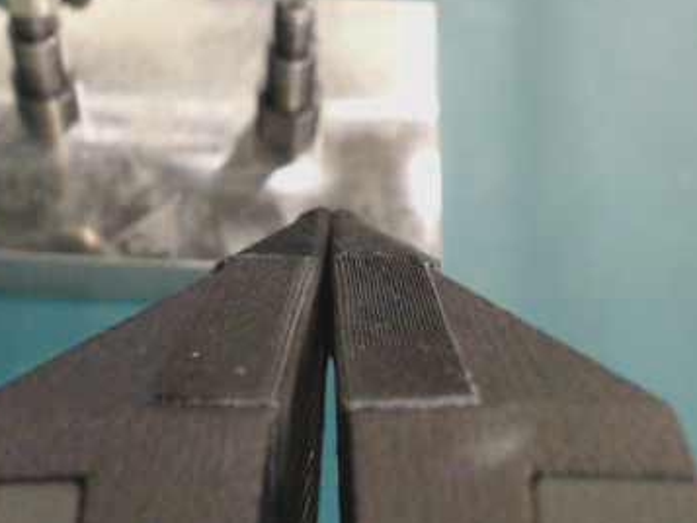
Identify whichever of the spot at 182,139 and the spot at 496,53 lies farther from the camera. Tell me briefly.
The spot at 496,53 is farther.
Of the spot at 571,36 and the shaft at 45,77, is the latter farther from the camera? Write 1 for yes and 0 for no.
0
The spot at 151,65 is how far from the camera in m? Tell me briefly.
I'd estimate 0.368 meters.
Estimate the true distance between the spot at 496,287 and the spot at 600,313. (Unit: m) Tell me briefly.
~0.031 meters
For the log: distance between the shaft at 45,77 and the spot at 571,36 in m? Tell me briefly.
Just about 0.180 meters.
